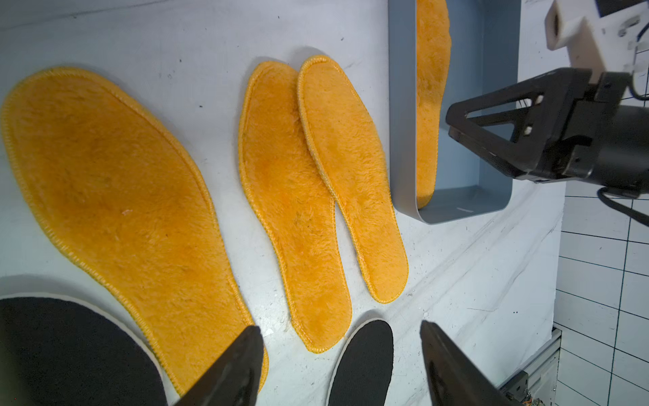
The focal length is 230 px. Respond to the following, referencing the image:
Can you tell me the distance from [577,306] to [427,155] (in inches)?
24.77

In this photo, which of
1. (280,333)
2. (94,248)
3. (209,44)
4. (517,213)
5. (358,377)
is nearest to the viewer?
(94,248)

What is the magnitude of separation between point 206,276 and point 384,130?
0.205 metres

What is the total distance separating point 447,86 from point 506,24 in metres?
0.112

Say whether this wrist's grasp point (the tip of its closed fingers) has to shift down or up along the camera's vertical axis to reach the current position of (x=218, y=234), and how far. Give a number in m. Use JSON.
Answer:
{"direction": "up", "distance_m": 0.029}

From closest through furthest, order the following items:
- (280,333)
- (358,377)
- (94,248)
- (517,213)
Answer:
(94,248) → (280,333) → (358,377) → (517,213)

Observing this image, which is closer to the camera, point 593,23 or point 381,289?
point 593,23

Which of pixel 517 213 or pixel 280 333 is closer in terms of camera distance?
pixel 280 333

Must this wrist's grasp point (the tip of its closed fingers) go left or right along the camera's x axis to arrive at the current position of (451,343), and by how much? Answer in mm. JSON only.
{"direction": "right", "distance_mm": 41}

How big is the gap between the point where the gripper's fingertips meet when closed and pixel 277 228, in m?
0.103

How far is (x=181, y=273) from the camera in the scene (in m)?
0.153

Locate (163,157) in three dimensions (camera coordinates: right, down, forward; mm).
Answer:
(-107, -27, 143)

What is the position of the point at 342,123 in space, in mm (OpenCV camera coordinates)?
(9, -67, 206)

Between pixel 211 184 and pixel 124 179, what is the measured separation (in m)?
0.046

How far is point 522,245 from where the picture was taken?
43.1 cm

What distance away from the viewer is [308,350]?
0.690ft

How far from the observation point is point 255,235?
7.24 inches

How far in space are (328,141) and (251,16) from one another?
0.101m

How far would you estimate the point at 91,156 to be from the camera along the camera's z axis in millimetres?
128

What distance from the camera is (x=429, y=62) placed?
0.241 m

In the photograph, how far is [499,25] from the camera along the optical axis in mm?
295

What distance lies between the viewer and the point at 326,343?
0.219 m

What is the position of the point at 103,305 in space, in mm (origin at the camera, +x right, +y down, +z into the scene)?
(-141, 59, 140)

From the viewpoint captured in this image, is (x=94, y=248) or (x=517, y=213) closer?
(x=94, y=248)

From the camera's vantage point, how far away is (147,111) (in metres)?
0.141

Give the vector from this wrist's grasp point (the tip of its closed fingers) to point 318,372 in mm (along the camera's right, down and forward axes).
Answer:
(-14, 106, 130)

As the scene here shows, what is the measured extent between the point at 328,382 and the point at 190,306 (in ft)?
0.518
